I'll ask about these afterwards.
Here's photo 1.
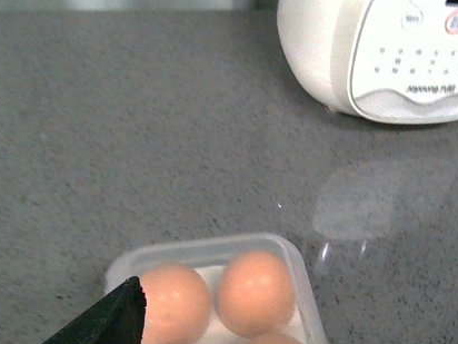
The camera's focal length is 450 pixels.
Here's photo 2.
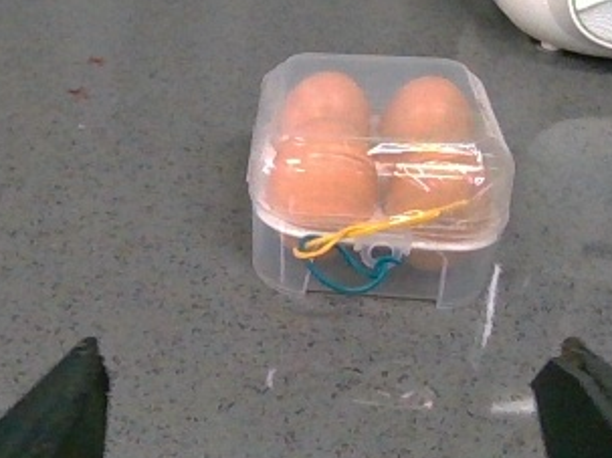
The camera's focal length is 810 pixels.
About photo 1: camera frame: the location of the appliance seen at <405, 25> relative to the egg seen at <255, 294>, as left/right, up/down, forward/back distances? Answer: 101mm right; 171mm up; 113mm forward
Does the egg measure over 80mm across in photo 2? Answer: nope
